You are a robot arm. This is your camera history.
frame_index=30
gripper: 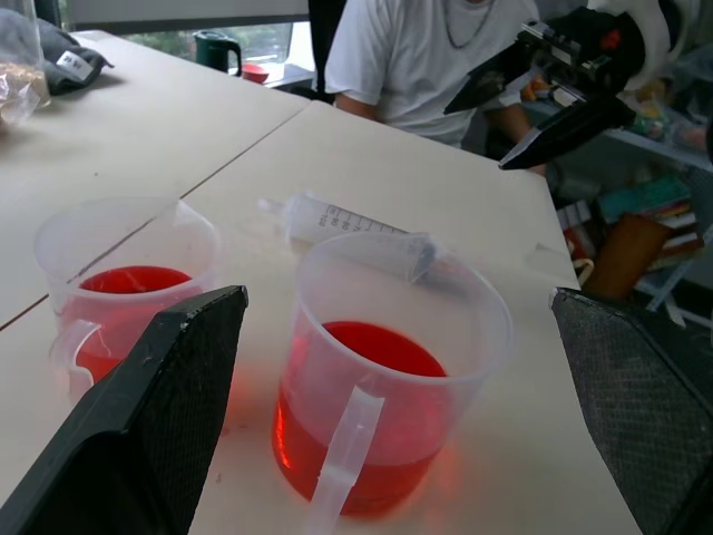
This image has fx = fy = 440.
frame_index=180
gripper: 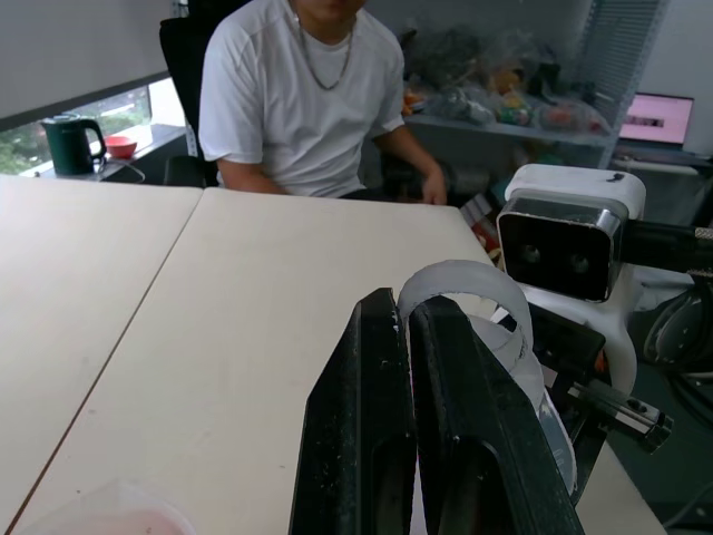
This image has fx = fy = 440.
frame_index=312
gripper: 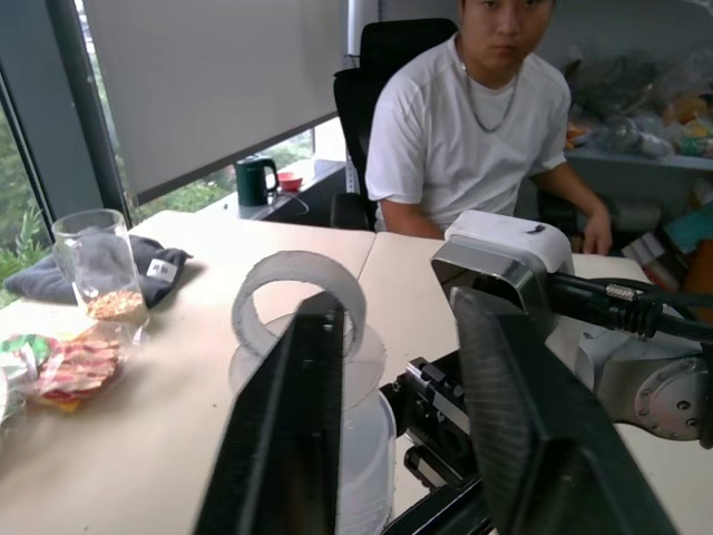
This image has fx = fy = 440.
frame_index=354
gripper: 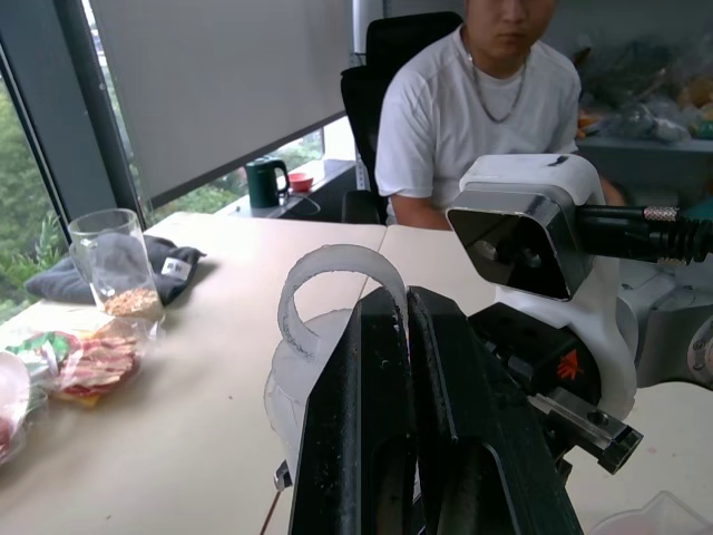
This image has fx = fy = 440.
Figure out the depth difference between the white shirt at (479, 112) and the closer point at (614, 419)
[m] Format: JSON {"result_m": 0.781}
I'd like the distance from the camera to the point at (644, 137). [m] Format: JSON {"result_m": 1.251}
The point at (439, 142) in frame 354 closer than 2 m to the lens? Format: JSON {"result": true}
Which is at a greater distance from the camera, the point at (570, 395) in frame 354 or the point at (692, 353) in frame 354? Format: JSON {"result": "point at (692, 353) in frame 354"}
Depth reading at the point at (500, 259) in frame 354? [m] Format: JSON {"result_m": 0.154}
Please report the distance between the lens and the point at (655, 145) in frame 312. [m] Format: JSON {"result_m": 1.253}
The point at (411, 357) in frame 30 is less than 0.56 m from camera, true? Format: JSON {"result": true}
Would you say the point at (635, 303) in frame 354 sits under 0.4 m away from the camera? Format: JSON {"result": true}
